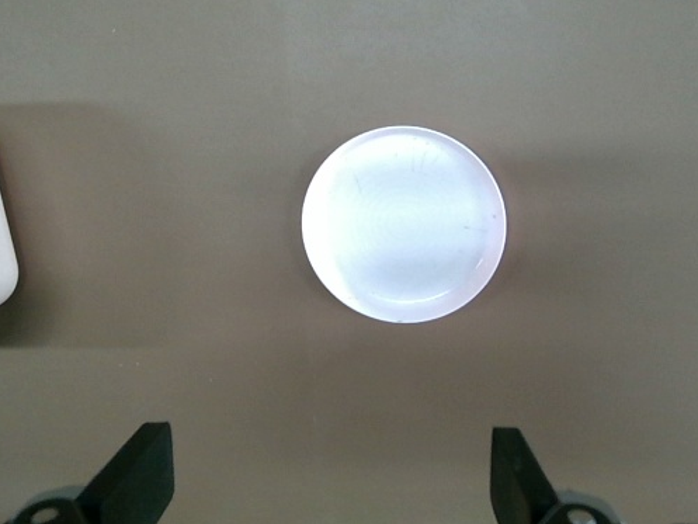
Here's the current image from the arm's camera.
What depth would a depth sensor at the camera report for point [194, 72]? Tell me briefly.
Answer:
In this image, the depth of point [194, 72] is roughly 0.49 m.
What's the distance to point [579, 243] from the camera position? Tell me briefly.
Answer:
The distance from the camera to point [579, 243] is 0.49 m.
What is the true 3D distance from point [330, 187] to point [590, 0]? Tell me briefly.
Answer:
Taking depth into account, point [330, 187] and point [590, 0] are 0.27 m apart.
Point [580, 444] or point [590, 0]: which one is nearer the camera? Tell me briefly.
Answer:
Measured from the camera, the closer of point [580, 444] and point [590, 0] is point [590, 0].
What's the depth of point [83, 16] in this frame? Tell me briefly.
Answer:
The estimated depth of point [83, 16] from the camera is 0.49 m.
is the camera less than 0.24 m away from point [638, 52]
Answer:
no
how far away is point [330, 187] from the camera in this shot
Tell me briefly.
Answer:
Seen from the camera, point [330, 187] lies at a depth of 0.50 m.
